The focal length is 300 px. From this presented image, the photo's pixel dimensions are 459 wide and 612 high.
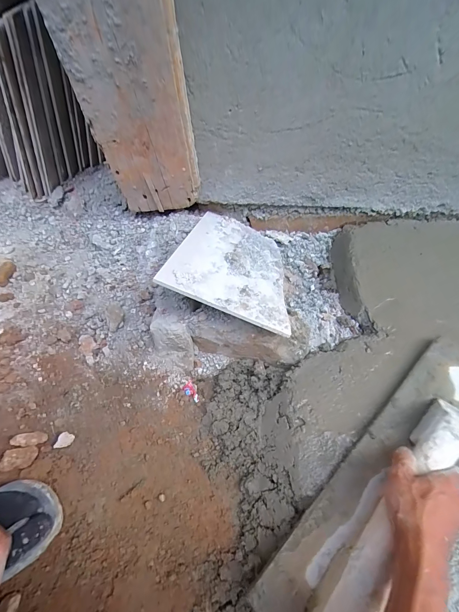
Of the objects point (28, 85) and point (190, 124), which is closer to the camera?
point (190, 124)

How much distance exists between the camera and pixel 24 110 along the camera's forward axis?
2.254 feet

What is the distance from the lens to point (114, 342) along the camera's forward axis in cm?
62.0

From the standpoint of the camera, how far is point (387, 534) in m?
0.318

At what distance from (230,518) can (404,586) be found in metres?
0.241

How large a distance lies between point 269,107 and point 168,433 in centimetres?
60.0

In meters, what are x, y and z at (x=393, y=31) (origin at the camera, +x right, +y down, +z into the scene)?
(0.242, -0.405, 0.436)

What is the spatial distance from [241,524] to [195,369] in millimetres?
255

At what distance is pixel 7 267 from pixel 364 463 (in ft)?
2.871

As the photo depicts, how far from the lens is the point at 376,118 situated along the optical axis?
1.766ft

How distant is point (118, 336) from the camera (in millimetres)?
622

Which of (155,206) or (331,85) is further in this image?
(155,206)

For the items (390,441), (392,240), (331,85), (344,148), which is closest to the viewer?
(390,441)

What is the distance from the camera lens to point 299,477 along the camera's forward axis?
0.423m

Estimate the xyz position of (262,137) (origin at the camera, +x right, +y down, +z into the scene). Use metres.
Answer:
(0.063, -0.324, 0.569)

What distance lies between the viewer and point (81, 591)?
1.274 ft

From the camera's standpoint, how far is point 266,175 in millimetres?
633

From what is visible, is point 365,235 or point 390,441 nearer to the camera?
point 390,441

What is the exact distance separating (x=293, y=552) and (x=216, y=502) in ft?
0.422

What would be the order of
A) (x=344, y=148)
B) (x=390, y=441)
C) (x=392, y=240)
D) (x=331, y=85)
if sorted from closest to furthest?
(x=390, y=441) < (x=331, y=85) < (x=344, y=148) < (x=392, y=240)

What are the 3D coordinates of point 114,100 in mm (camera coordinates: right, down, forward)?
(-200, -359, 517)

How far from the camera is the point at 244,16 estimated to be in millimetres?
433

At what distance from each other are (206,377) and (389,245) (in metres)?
0.496
